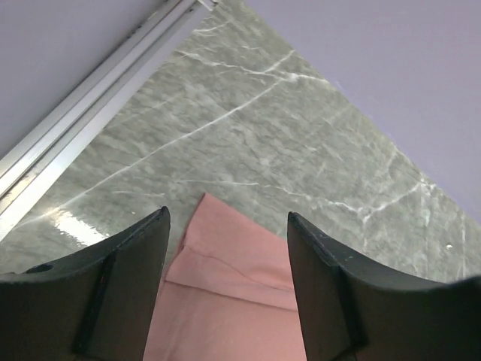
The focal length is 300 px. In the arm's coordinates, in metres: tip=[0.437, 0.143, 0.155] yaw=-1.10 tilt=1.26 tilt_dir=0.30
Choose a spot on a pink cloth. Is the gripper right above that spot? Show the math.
Pink cloth: at (226, 307)
Where the gripper would land: (161, 246)
Gap right in the image ≈ 0.066 m
Gap up in the image ≈ -0.053 m
Image right, in the arm's axes = (cos(yaw), sin(yaw)) = (cos(-1.10), sin(-1.10)) = (0.454, -0.891)
Image up, in the arm's axes = (-sin(yaw), cos(yaw)) = (0.891, 0.454)
Move = gap right × image right + gap up × image up = 0.066 × (0.454, -0.891) + (-0.053) × (0.891, 0.454) = (-0.017, -0.083) m
Goal = tip + move = (0.437, 0.143) + (-0.017, -0.083) = (0.420, 0.060) m
Length of the move = √((-0.017)² + (-0.083)²) = 0.085 m
Lined up (within 0.02 m)? 0.085 ≥ 0.02, so no
